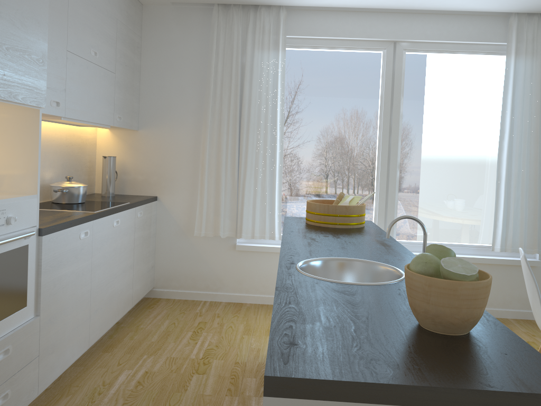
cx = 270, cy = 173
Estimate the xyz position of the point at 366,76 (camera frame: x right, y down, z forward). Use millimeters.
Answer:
(889, -895, 4311)

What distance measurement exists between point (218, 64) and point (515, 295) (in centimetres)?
340

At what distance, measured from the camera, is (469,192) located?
4302 millimetres

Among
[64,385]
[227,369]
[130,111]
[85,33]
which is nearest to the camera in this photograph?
[64,385]

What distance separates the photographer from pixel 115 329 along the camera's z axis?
3560 millimetres

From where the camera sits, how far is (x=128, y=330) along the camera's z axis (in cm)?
355

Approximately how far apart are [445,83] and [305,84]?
1.27 m

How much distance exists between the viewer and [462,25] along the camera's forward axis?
417 centimetres

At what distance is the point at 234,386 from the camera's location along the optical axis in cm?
276

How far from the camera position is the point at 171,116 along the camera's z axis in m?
4.31

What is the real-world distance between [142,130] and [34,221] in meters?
2.13

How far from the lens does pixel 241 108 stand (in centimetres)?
425

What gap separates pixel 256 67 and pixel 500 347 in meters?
3.47

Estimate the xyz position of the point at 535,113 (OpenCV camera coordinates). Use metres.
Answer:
(2.32, -0.52, 4.08)

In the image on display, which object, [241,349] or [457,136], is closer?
[241,349]

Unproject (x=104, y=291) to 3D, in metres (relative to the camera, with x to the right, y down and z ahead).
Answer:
(-1.13, 0.80, 3.19)

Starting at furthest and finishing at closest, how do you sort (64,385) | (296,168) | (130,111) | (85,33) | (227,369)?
1. (296,168)
2. (130,111)
3. (85,33)
4. (227,369)
5. (64,385)

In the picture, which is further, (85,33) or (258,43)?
(258,43)

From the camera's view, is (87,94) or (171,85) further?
(171,85)

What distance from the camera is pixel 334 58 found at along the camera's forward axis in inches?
170

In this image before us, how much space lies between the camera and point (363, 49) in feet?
14.1

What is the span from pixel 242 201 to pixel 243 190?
0.34 feet

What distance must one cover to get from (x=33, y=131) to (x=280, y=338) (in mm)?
1831
